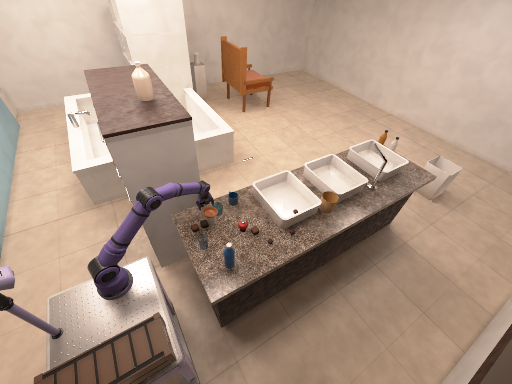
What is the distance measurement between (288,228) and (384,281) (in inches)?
58.20

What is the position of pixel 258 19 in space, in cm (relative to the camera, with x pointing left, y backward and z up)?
(-6.3, -595.6, 435.4)

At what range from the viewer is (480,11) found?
388.2 centimetres

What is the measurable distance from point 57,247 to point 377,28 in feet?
23.23

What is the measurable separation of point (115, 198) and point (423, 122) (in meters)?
6.10

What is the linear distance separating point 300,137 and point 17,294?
4447 mm

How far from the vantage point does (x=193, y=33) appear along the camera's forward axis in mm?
5398

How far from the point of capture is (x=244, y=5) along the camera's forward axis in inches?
220.09

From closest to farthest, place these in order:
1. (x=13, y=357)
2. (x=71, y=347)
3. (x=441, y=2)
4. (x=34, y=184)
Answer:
(x=71, y=347) → (x=13, y=357) → (x=34, y=184) → (x=441, y=2)

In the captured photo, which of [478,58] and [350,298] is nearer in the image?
[350,298]

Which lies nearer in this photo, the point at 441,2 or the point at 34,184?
the point at 34,184

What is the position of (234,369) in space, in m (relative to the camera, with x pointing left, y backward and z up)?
(0.177, -1.947, -1.465)

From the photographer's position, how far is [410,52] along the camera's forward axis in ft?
16.13

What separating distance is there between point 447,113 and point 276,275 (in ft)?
16.65

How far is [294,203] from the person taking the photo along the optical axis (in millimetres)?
2120

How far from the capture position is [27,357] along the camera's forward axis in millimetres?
1920

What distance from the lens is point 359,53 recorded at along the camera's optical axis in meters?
5.85

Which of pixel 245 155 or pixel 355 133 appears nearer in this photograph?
pixel 245 155

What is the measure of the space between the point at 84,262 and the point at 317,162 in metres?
2.69

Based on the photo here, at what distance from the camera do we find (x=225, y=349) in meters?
2.04

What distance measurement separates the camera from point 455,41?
13.992ft

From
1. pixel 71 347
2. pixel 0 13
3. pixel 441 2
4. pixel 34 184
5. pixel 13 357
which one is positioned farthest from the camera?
pixel 441 2

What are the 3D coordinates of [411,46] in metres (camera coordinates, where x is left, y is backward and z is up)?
(-3.207, -4.867, 3.001)
